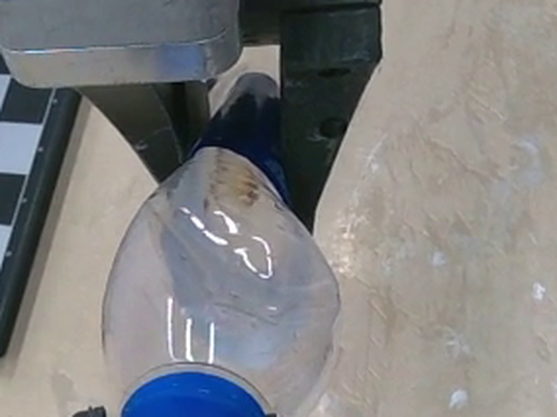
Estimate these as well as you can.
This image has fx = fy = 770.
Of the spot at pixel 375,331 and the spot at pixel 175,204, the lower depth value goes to the spot at pixel 175,204.
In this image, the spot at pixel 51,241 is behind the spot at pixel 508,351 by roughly 82 mm.
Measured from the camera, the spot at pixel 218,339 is 159 mm away.
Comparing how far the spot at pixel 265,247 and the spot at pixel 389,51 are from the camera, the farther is the spot at pixel 389,51.
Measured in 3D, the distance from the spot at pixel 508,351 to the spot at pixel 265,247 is 254 mm.
